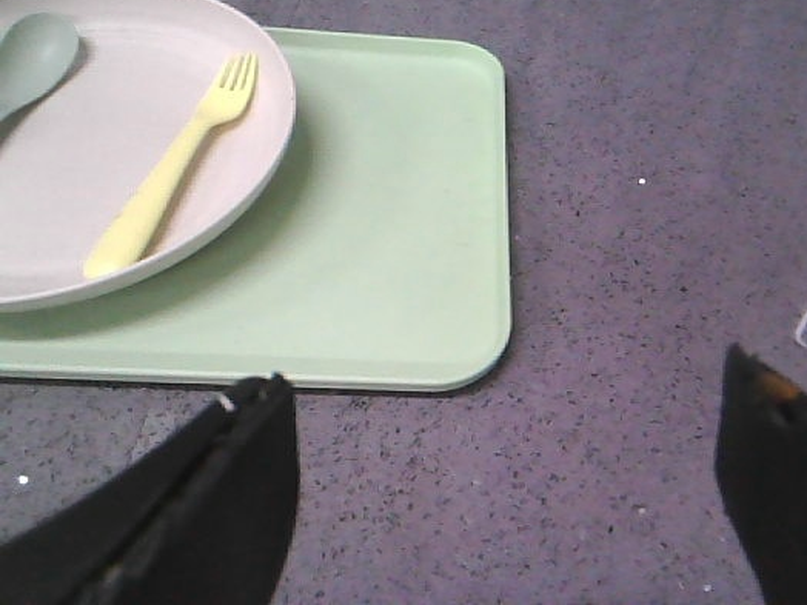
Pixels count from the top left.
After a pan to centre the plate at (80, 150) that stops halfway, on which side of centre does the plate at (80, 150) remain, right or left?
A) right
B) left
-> B)
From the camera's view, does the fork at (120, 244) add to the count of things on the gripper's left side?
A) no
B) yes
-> B)
